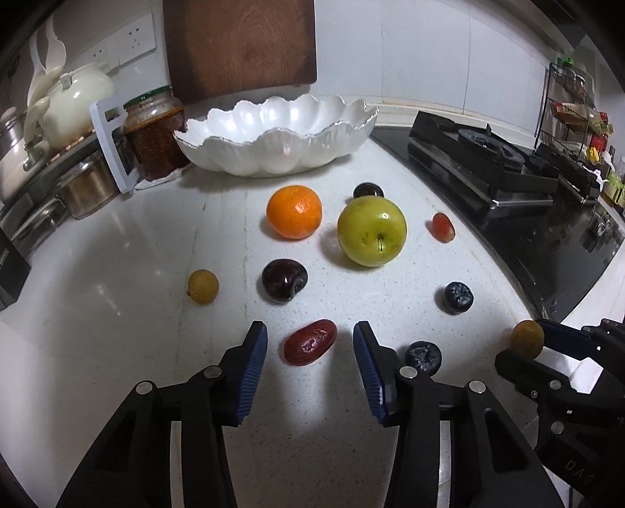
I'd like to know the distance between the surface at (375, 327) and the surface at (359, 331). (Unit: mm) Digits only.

37

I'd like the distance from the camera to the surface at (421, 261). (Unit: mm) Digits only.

173

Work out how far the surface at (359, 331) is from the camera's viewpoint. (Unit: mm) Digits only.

108

